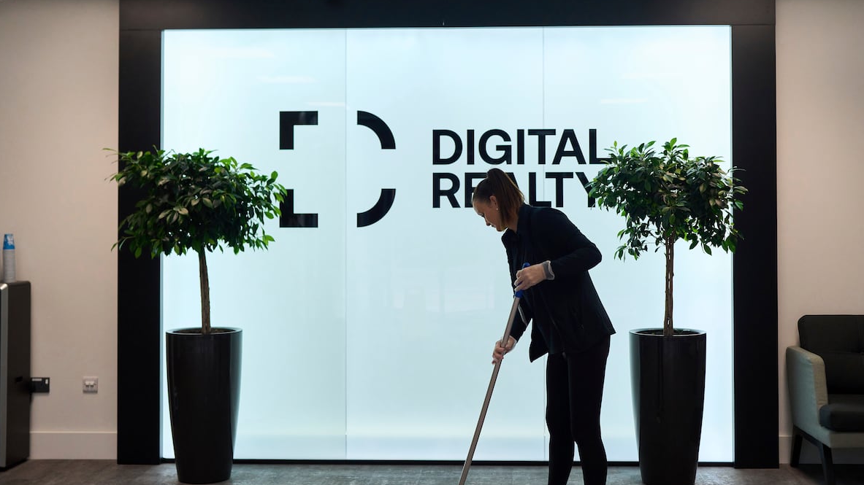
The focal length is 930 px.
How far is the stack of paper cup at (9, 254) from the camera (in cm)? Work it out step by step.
Opposite edges: (9, 233), (9, 282)
Actual size ~ 29.7 cm
Size in pixels = 282 - 233 = 49 px
Distance from the camera = focal length * actual size / size in pixels = 930 * 29.7 / 49 = 563.7 cm
